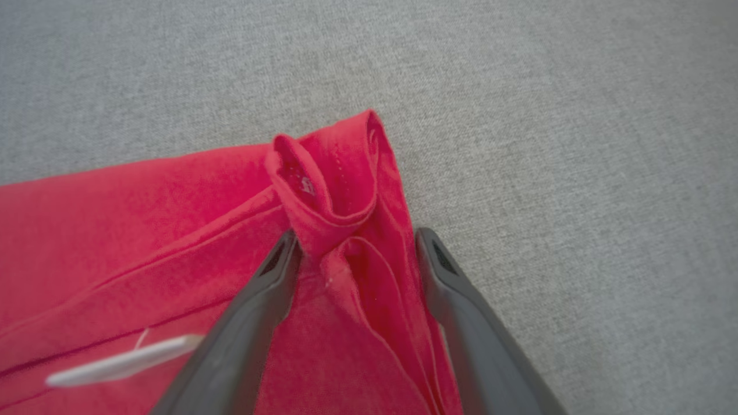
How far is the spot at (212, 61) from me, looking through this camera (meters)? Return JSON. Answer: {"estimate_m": 0.124}
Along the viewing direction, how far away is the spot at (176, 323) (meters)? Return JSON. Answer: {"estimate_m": 0.092}
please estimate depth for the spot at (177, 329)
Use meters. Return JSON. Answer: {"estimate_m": 0.092}
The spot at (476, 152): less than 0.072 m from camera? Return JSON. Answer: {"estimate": false}
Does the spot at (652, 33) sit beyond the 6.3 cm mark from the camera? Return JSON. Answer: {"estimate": true}
